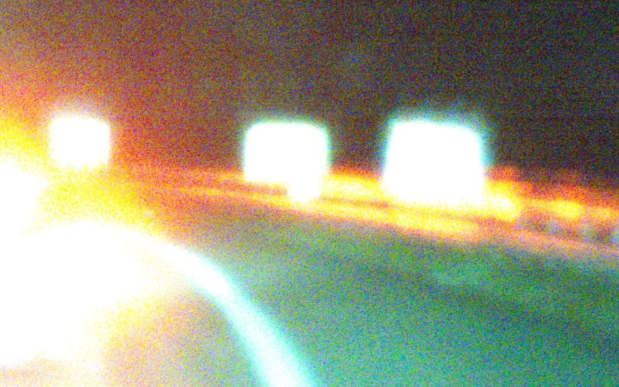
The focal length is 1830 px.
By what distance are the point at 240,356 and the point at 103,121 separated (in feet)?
135

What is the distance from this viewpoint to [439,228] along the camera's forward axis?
103 ft

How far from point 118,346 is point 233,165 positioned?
27.8m

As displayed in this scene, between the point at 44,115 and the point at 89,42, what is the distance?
102 inches

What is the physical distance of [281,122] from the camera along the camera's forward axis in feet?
133

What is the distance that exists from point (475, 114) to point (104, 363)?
19339 mm

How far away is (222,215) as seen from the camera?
133 ft

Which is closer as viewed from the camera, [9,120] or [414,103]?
[414,103]

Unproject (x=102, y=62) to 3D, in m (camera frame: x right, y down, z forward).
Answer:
(-6.27, -3.94, 55.29)

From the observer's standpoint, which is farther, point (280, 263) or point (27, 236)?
point (280, 263)

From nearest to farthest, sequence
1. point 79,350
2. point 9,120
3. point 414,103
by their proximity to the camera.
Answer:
point 79,350
point 414,103
point 9,120

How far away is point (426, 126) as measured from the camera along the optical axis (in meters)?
31.2

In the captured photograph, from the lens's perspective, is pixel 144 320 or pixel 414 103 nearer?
pixel 144 320

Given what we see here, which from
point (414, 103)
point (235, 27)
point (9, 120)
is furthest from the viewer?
point (9, 120)

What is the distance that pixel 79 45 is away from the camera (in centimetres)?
5525

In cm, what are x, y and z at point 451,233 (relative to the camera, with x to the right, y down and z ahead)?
(242, 69, 3130)

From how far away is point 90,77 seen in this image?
55.2m

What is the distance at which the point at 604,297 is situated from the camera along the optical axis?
19.0 metres

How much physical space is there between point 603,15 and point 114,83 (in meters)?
21.7

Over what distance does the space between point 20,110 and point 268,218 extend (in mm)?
23377

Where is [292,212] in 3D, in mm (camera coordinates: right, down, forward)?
(-381, 424, 40622)

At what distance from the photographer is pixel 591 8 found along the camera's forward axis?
37170mm

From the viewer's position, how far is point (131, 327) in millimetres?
12687
